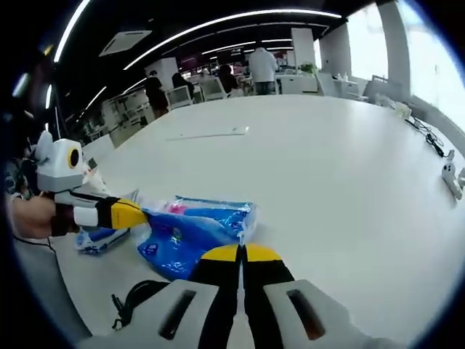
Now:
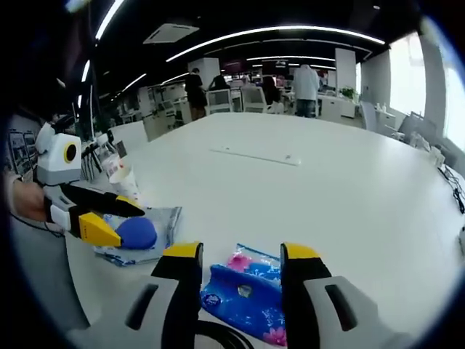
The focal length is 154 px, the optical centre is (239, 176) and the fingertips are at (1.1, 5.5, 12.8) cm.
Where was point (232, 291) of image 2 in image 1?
[168, 236]
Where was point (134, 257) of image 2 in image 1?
[105, 241]
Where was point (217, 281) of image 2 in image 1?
[155, 228]
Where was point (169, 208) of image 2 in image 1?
[130, 193]
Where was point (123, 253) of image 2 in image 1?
[98, 242]
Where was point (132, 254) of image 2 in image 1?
[104, 239]
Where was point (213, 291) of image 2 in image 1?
[153, 240]
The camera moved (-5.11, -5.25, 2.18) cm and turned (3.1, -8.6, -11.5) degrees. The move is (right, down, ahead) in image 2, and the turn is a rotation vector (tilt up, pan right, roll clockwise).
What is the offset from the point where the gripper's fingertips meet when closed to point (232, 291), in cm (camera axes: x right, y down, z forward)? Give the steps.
Same point in image 1: (168, 236)
Lens distortion: too large to triangulate
Estimated depth: about 14.2 cm
Right of the camera: about -0.7 cm
Down from the camera: about 13.3 cm
From the fingertips = (right, down, depth) - fingertips = (-0.7, 13.3, 14.2) - (1.1, 5.5, 12.8) = (-1.8, 7.8, 1.4) cm
Between the fingers? no
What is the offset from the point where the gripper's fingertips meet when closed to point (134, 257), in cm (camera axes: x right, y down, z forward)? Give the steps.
Same point in image 1: (105, 241)
Lens distortion: too large to triangulate
Estimated depth: about 18.2 cm
Right of the camera: about -17.2 cm
Down from the camera: about 13.2 cm
From the fingertips = (right, down, depth) - fingertips = (-17.2, 13.2, 18.2) - (1.1, 5.5, 12.8) = (-18.3, 7.7, 5.4) cm
Between the fingers? no
